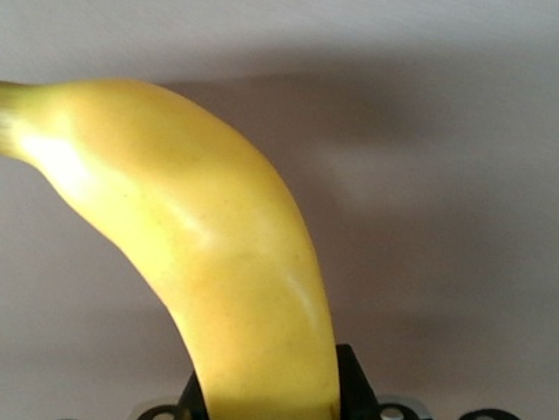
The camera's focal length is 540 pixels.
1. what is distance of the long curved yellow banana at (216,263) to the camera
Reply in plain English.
11.2 centimeters, roughly.
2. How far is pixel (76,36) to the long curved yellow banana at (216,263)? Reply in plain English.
approx 8.8 centimeters
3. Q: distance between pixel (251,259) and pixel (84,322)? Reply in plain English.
About 10.1 centimeters apart.
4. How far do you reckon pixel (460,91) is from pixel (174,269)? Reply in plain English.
I get 9.1 centimeters.
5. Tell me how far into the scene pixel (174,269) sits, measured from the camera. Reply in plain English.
Somewhere near 11.3 centimeters.
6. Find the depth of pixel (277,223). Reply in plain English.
11.6 centimeters, roughly.
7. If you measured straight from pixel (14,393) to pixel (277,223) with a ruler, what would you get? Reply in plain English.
roughly 14.3 centimeters
